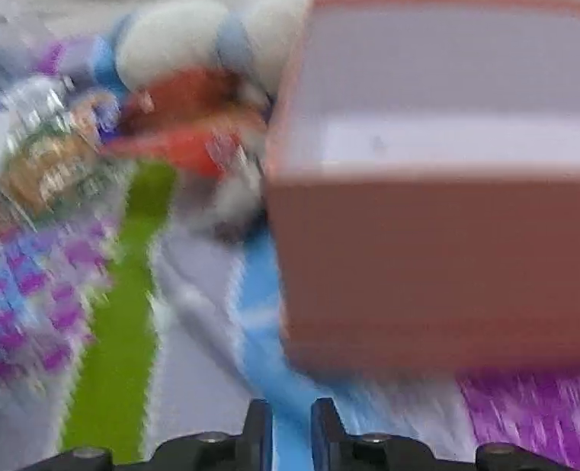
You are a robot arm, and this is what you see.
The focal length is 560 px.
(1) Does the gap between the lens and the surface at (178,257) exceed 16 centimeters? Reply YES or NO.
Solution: YES
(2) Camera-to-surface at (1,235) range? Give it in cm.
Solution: 43.0 centimeters
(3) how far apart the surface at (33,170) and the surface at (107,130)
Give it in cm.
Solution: 7.9 centimeters
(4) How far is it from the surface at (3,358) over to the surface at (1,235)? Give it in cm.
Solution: 16.0 centimeters
